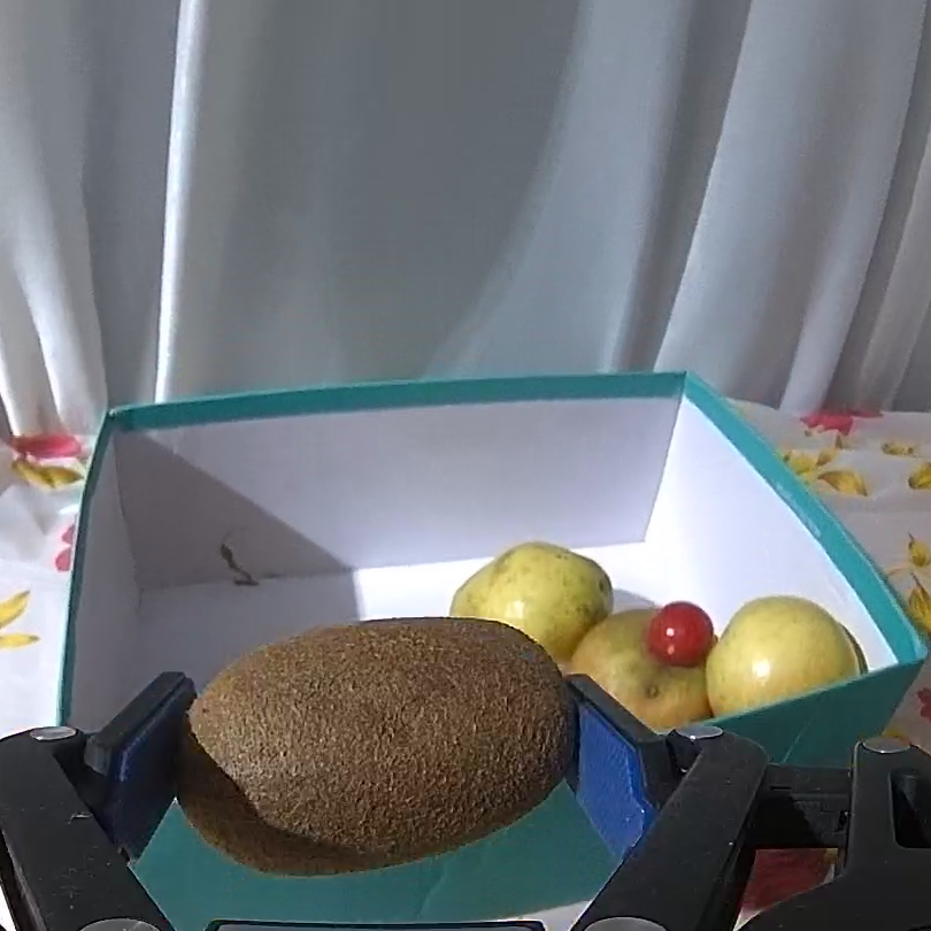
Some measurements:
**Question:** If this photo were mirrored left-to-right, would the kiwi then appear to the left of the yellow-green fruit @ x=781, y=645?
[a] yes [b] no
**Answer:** b

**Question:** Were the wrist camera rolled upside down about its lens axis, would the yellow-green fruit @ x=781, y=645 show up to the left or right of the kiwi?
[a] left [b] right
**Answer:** a

